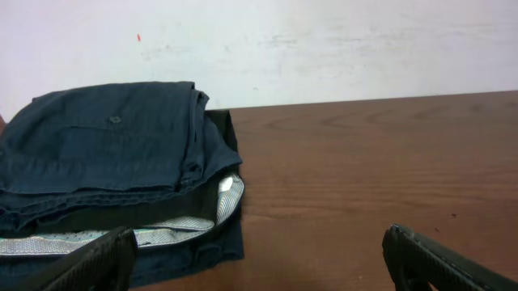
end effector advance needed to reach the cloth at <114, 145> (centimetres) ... 19.4
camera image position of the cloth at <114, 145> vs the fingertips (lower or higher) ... higher
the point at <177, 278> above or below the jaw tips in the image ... below
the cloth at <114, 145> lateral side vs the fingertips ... left
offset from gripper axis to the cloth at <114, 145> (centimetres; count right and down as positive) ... (-16.5, 5.7)
